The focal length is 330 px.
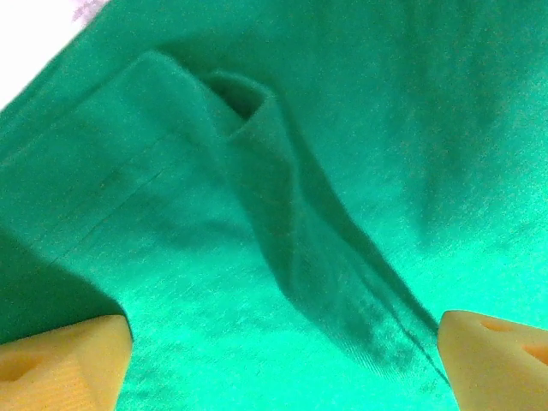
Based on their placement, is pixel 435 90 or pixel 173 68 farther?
pixel 435 90

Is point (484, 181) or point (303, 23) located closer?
point (303, 23)

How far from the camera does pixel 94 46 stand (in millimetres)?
63

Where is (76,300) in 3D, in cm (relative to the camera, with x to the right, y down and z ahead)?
(-5.0, 2.4, 8.3)

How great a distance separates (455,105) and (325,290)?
0.211ft

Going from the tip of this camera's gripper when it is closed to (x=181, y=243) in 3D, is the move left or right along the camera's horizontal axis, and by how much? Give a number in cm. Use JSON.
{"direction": "left", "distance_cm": 2.6}

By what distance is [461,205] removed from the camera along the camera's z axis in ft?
0.358

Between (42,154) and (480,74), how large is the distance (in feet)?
0.359

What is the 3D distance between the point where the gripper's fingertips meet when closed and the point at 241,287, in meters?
0.017

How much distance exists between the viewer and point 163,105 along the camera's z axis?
0.070 m

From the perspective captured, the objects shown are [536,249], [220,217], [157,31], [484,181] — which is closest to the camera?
[157,31]

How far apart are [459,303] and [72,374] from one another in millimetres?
135

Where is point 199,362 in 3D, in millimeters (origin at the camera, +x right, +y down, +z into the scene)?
(-25, 50, 106)

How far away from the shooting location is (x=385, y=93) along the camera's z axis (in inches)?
3.33

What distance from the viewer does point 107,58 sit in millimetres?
65

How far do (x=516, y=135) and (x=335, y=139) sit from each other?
6.3 centimetres

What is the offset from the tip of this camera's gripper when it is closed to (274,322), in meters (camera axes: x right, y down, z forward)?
(-0.003, 0.003, 0.013)

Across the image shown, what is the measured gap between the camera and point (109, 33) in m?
0.063

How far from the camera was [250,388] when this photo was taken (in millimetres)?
119

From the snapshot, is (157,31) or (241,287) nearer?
(157,31)

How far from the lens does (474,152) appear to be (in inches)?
4.01

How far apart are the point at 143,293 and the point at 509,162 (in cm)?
11.9

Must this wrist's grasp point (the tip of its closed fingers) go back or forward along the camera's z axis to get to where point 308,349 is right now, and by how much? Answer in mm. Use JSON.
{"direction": "forward", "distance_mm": 24}

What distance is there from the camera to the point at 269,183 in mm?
81

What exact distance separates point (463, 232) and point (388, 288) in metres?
0.033

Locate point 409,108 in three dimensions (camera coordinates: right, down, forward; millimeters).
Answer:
(35, -26, 88)

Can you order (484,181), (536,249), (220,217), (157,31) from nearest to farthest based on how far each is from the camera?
(157,31) < (220,217) < (484,181) < (536,249)
